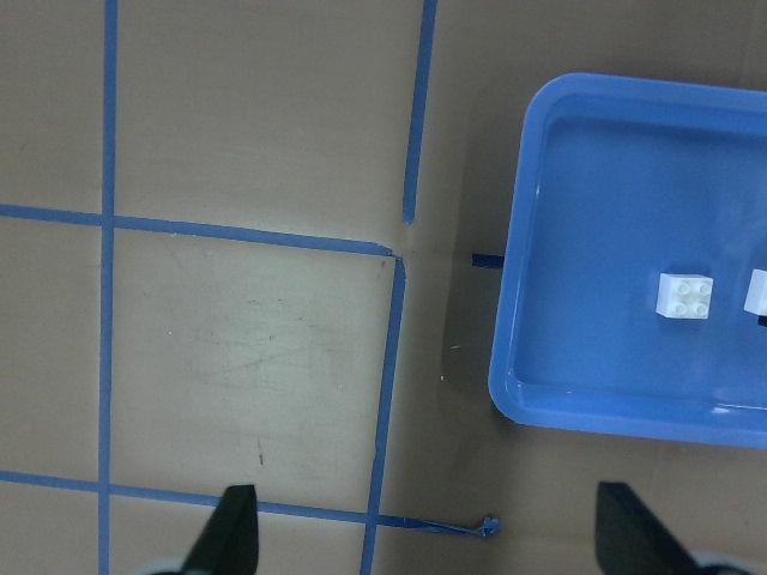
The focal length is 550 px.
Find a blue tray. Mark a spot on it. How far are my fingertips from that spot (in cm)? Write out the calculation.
Where the fingertips would meet: pixel (429, 488), depth ≈ 16.0 cm
Blue tray: pixel (642, 173), depth ≈ 43.1 cm
Ahead = object depth - fingertip depth = 43.1 - 16.0 = 27.1 cm
Right of the fingertips ≈ 18.6 cm
Down from the fingertips ≈ -14.7 cm
Total distance = √(ahead² + right² + down²) = √(27.1² + 18.6² + (-14.7)²) = 36.0 cm
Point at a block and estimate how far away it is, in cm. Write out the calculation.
Pixel: (683, 294)
Opposite edges: (683, 318), (685, 275)
Size in the image = √((685 - 683)² + (318 - 275)²) = 43 px
Physical size ≈ 3.4 cm
Distance = focal length × physical size / size in the image = 550 × 3.4 / 43 = 43.5 cm
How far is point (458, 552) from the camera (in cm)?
49.5
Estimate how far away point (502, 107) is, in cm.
42.8
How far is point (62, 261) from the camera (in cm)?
46.0
